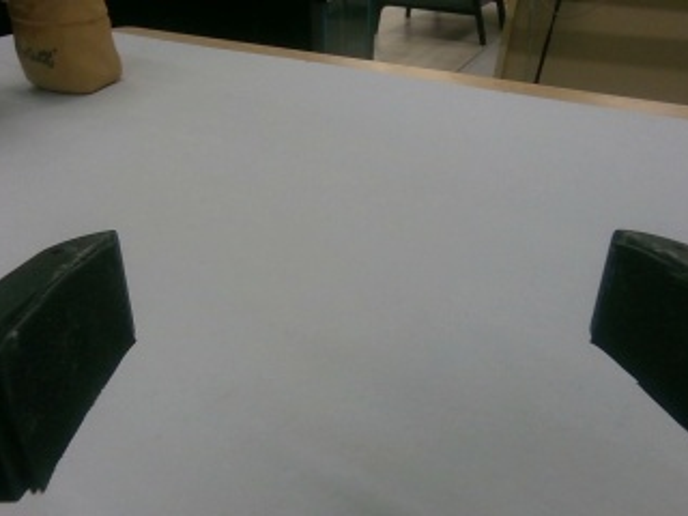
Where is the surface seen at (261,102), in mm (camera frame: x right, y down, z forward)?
(-71, -134, 398)

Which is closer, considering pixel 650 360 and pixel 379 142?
pixel 650 360

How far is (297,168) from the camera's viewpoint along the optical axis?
304mm

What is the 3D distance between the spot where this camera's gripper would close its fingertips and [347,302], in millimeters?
94

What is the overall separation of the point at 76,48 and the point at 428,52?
117.43 inches

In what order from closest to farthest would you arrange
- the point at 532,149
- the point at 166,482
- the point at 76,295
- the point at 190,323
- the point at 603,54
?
the point at 76,295 → the point at 166,482 → the point at 190,323 → the point at 532,149 → the point at 603,54

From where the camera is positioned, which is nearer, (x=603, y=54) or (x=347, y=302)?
(x=347, y=302)

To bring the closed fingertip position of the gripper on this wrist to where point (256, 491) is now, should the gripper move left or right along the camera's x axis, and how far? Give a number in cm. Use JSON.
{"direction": "left", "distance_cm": 3.1}

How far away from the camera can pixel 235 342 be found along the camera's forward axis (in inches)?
7.37

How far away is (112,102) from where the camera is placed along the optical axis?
1.304 ft

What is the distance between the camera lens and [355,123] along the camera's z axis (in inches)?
14.17

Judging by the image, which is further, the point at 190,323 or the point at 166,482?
the point at 190,323

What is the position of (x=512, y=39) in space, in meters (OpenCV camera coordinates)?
(0.517, -0.671, 1.445)

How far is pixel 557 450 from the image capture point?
0.497 feet

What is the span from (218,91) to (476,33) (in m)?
3.509

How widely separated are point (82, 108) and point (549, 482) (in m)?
0.421

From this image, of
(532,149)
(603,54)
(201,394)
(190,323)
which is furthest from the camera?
(603,54)

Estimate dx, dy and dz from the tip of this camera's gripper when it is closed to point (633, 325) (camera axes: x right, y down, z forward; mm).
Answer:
(46, 6, -29)

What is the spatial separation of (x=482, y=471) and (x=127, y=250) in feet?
0.626

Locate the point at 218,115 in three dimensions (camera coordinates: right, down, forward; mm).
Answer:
(-102, -116, 376)

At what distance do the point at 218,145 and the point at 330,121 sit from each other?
9.0cm

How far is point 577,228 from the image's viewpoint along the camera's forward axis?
24.9cm

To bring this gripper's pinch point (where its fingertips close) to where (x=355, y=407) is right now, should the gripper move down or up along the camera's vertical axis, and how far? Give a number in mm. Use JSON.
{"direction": "down", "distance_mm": 46}

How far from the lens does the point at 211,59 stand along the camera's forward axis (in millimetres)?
497

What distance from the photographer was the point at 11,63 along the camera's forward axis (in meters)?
0.484

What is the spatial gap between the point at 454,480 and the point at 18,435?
0.401 ft

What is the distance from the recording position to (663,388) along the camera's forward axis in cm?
7.9
